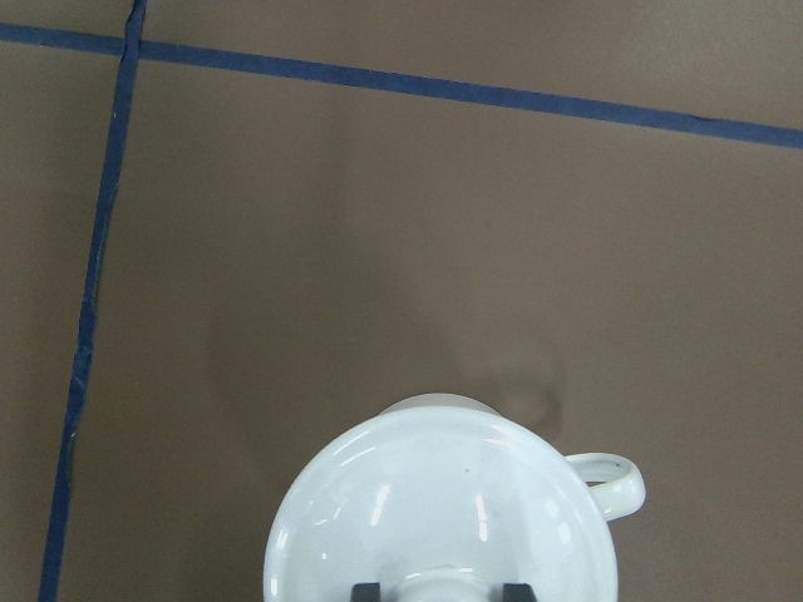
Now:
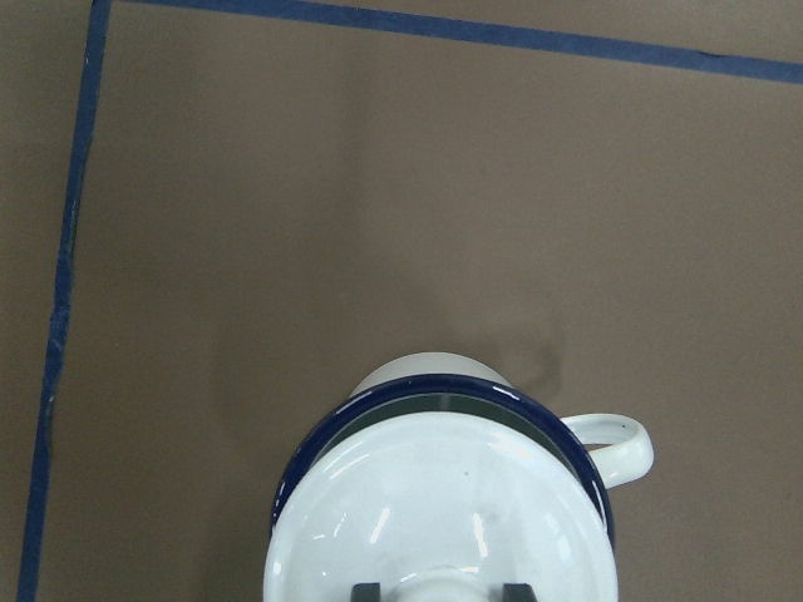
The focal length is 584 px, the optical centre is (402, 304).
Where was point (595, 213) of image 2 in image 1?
[593, 265]
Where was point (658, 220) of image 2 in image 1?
[652, 271]
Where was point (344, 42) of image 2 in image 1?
[358, 101]
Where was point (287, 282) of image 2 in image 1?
[302, 326]
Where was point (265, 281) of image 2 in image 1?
[280, 325]
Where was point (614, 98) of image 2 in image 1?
[611, 157]
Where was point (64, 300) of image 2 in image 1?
[88, 340]
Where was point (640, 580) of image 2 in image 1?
out of view
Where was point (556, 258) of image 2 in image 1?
[556, 307]
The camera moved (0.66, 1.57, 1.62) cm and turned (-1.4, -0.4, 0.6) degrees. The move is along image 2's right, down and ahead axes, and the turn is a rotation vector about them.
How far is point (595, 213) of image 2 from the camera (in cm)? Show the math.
Same point in image 1: (593, 265)
Lens distortion: small
With the camera's turn undone = (593, 265) rotated by (1.4, 0.4, -0.6) degrees = (597, 249)
Disparity in y = 249 − 213 = 36 px
Pixels from centre = 249 − 304 = -55 px
Depth = (focal length × move down − pixels from centre × move ahead) ÷ disparity = (584 × 1.57 − (-55) × 1.62) ÷ 36 = (916.88 − (-89.1)) ÷ 36 = 1005.98 ÷ 36 = 27.9 cm
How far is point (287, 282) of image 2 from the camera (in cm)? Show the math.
Same point in image 1: (302, 326)
Lens distortion: small
With the camera's turn undone = (302, 326) rotated by (1.4, 0.4, -0.6) degrees = (306, 313)
Disparity in y = 313 − 282 = 31 px
Pixels from centre = 313 − 304 = 9 px
Depth = (focal length × move down − pixels from centre × move ahead) ÷ disparity = (584 × 1.57 − 9 × 1.62) ÷ 31 = (916.88 − 14.58) ÷ 31 = 902.3 ÷ 31 = 29.1 cm
